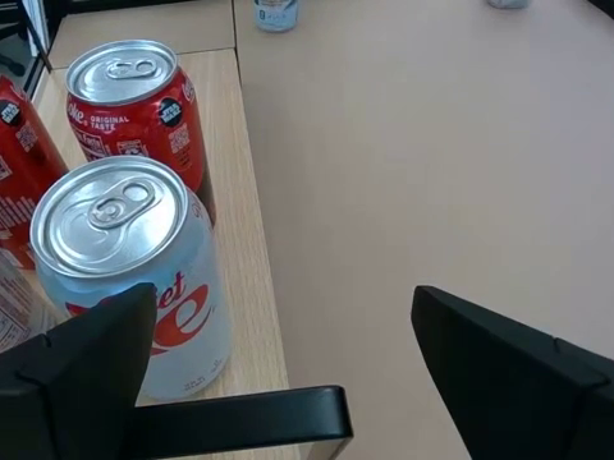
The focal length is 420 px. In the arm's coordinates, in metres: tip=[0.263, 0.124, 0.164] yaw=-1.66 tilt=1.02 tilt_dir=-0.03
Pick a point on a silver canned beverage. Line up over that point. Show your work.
Silver canned beverage: pixel (122, 229)
Going straight down, the gripper lands at: (292, 440)
Offset right in the picture ~ -0.056 m
Offset up in the picture ~ 0.038 m
Picture right, in the arm's axes = (cos(yaw), sin(yaw)) = (cos(-1.66), sin(-1.66)) = (-0.089, -0.996)
Picture up, in the arm's axes = (-sin(yaw), cos(yaw)) = (0.996, -0.089)
Move = offset right * picture right + offset up * picture up = -0.056 * (-0.089, -0.996) + 0.038 * (0.996, -0.089) = (0.043, 0.052) m
New position = tip + move = (0.263, 0.124) + (0.043, 0.052) = (0.306, 0.176) m
Length of the move = sqrt(0.043**2 + 0.052**2) = 0.067 m
Lined up to begin with (within 0.02 m)? 0.067 >= 0.02, so no
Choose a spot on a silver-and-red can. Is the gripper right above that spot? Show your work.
Silver-and-red can: pixel (133, 115)
Going straight down, the gripper lands at: (292, 440)
Offset right in the picture ~ -0.068 m
Offset up in the picture ~ 0.115 m
Picture right, in the arm's axes = (cos(yaw), sin(yaw)) = (cos(-1.66), sin(-1.66)) = (-0.089, -0.996)
Picture up, in the arm's axes = (-sin(yaw), cos(yaw)) = (0.996, -0.089)
Move = offset right * picture right + offset up * picture up = -0.068 * (-0.089, -0.996) + 0.115 * (0.996, -0.089) = (0.121, 0.057) m
New position = tip + move = (0.263, 0.124) + (0.121, 0.057) = (0.384, 0.181) m
Length of the move = sqrt(0.121**2 + 0.057**2) = 0.134 m
Lined up (within 0.02 m)? 0.134 >= 0.02, so no
